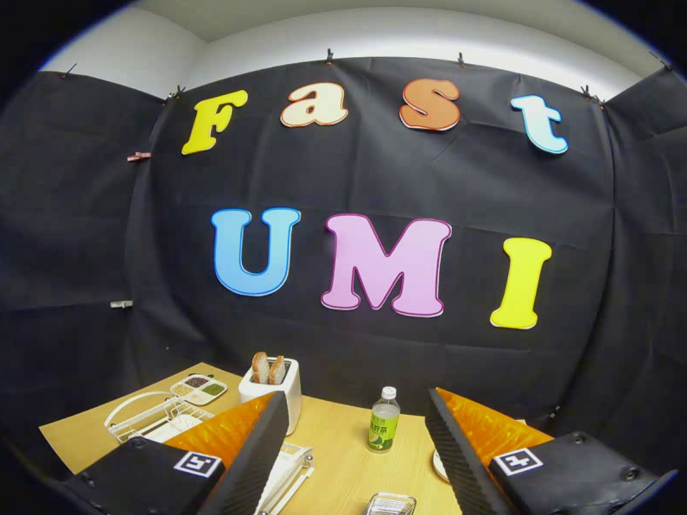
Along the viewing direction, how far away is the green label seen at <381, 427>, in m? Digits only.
0.487

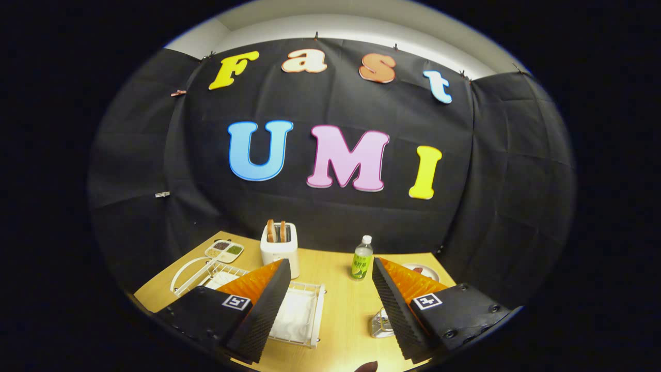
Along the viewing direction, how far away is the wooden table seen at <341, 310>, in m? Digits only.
0.391

